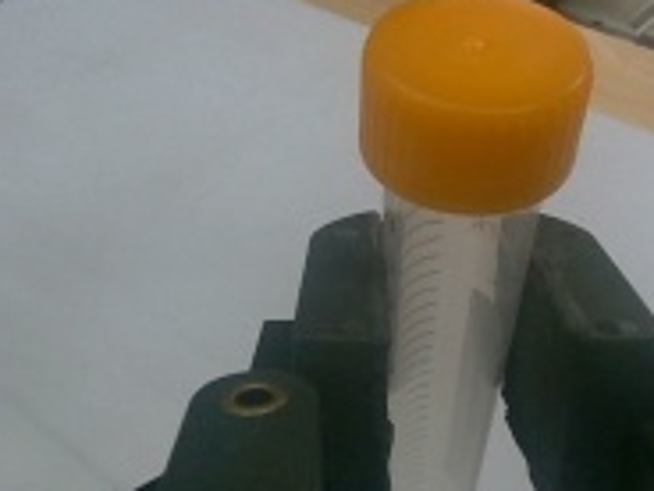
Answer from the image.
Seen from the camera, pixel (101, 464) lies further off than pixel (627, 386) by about 17.5 cm.
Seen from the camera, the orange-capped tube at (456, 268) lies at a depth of 7.1 cm.
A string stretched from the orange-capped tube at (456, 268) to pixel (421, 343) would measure 1.2 cm.
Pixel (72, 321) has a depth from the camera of 29.2 cm.
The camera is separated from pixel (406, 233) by 7.1 cm.
